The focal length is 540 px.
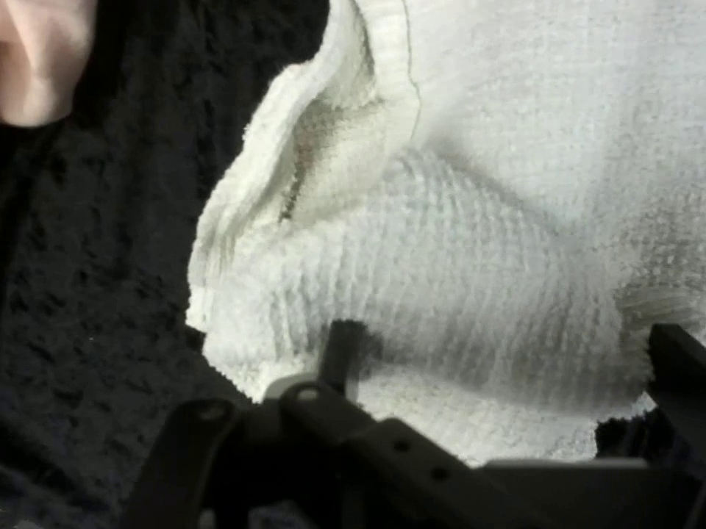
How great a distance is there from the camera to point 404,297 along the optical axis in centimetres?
14.4

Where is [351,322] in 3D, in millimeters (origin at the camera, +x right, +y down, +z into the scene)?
(0, 16, 151)

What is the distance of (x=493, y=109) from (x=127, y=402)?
0.228 metres

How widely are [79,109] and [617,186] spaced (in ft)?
0.689

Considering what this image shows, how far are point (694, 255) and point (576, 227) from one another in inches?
1.38

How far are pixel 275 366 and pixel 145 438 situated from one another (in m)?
0.163

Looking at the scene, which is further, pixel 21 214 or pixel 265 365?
pixel 21 214

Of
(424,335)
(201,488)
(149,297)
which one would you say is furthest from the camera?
(149,297)

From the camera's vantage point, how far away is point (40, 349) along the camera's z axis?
0.936 ft

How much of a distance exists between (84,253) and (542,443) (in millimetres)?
212

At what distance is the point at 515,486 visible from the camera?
8.5 cm

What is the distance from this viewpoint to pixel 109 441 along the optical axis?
0.965ft

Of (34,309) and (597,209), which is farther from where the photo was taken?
(34,309)

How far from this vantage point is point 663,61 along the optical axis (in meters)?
0.148

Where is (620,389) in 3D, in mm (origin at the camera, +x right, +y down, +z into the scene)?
(76, 36, 146)

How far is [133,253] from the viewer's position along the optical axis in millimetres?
250

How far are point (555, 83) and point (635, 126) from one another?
0.087 feet

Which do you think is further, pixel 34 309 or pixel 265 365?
pixel 34 309

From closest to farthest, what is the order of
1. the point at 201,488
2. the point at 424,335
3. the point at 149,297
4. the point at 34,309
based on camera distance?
the point at 201,488 < the point at 424,335 < the point at 149,297 < the point at 34,309

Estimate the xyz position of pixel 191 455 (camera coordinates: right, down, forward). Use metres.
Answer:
(-0.028, 0.034, 0.098)

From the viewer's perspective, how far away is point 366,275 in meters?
0.144

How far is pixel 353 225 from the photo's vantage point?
0.141 metres

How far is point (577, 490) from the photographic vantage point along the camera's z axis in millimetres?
86
